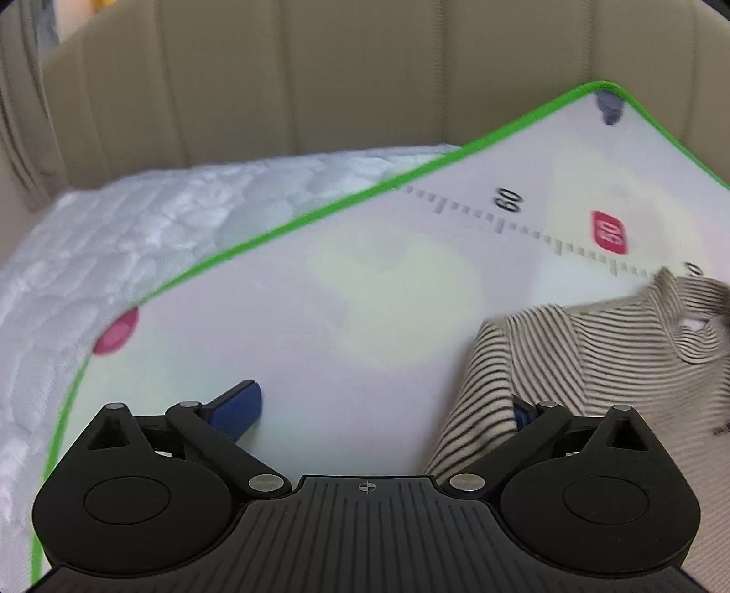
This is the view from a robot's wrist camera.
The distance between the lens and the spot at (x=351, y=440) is 5.6 inches.
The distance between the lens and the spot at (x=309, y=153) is 15.9 inches.
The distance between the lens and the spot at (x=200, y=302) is 7.8 inches.
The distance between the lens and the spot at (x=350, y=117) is 14.5 inches.
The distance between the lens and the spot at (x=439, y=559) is 1.6 inches.
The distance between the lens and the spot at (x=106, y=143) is 16.0 inches.
